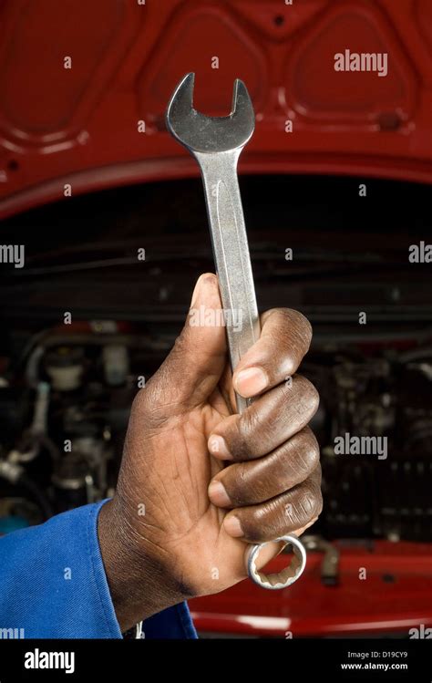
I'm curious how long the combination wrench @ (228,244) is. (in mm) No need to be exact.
210 millimeters
